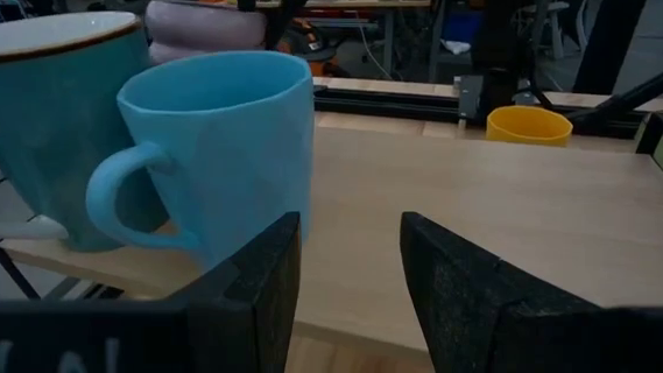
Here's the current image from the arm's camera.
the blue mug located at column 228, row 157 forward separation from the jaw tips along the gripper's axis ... 51 mm
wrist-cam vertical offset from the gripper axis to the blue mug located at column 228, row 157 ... up 6 mm
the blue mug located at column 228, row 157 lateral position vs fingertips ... left 49 mm
